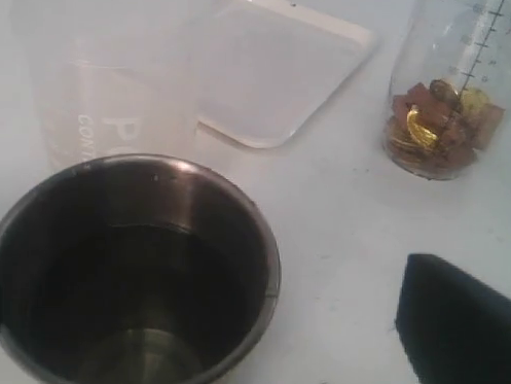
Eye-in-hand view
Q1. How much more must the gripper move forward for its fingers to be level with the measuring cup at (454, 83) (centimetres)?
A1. About 20.8 cm along the axis.

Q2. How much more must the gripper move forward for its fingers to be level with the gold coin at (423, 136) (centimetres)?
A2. About 22.8 cm along the axis.

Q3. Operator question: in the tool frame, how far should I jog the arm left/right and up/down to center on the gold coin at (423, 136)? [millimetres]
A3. In the end effector's frame, pointing the fingers straight at the gold coin at (423, 136) calls for a shift of 157 mm right and 46 mm down.

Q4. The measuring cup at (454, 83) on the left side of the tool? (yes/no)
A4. No

